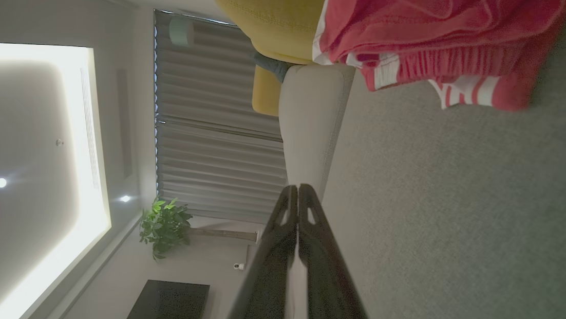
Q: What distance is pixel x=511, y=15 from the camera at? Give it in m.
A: 0.093
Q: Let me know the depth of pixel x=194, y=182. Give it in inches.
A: 166.6
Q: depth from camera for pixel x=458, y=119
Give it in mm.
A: 163
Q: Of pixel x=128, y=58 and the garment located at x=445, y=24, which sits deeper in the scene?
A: pixel x=128, y=58
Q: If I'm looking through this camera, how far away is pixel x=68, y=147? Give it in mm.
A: 2667
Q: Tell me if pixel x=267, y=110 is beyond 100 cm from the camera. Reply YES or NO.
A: YES
